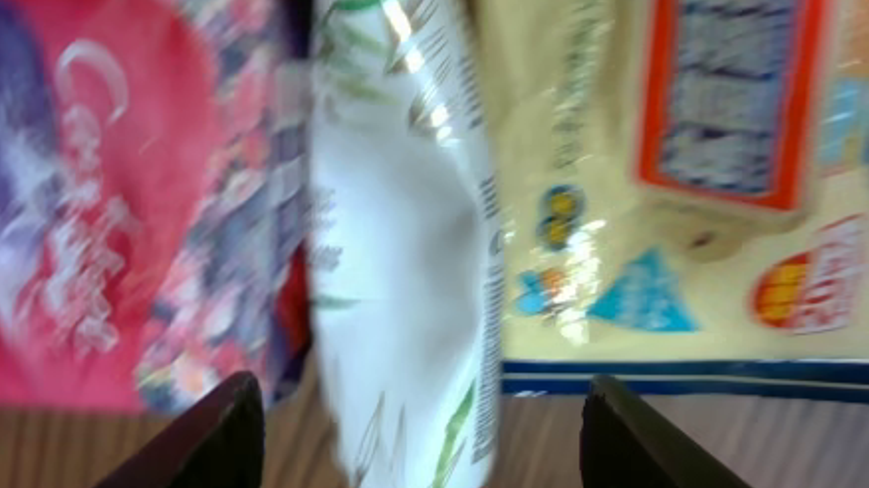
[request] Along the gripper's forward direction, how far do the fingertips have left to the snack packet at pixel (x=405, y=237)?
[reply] Roughly 6.6 centimetres.
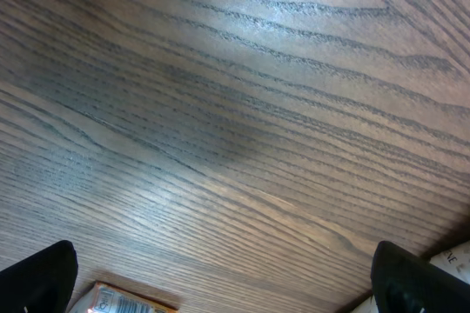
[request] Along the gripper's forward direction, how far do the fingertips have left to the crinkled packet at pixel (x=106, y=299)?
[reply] Roughly 6.8 centimetres.
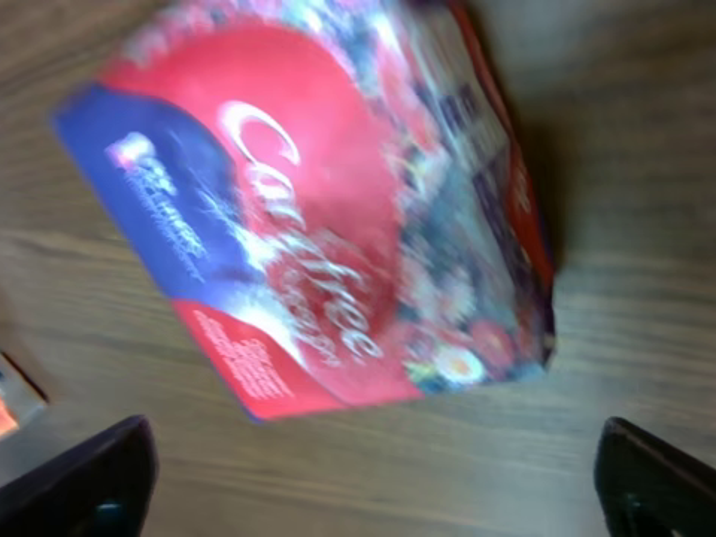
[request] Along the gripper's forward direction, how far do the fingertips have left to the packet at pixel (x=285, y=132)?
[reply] Roughly 4.4 centimetres.
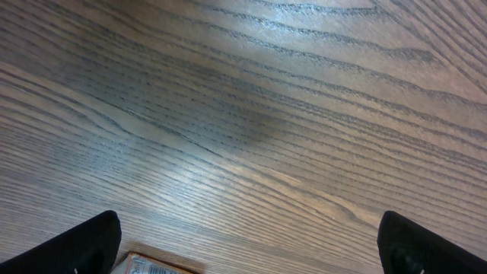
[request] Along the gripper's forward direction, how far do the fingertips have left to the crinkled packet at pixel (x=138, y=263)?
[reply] Roughly 6.7 centimetres.
